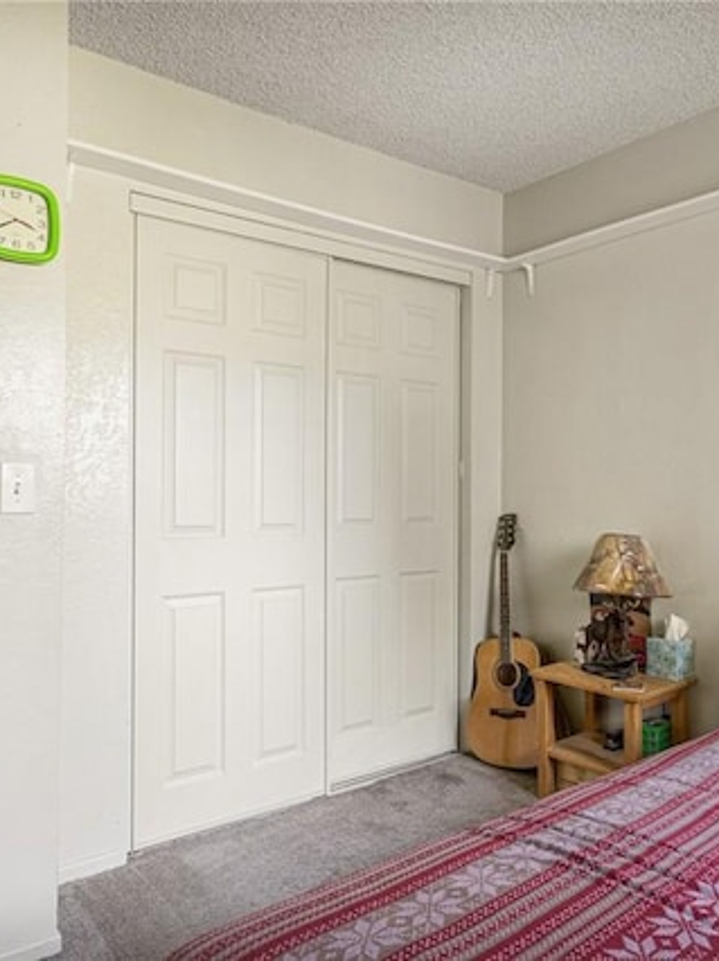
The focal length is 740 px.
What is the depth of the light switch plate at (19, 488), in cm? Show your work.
Edges: (17, 462), (17, 514)
True size ~ 12.6 cm
Size in the image = 514 - 462 = 52 px
Depth = focal length * true size / size in the image = 740 * 12.6 / 52 = 179.3 cm
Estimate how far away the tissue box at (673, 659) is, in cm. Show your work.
Edges: (646, 659), (694, 659)
True size ~ 16.5 cm
Size in the image = 694 - 646 = 48 px
Depth = focal length * true size / size in the image = 740 * 16.5 / 48 = 254.4 cm
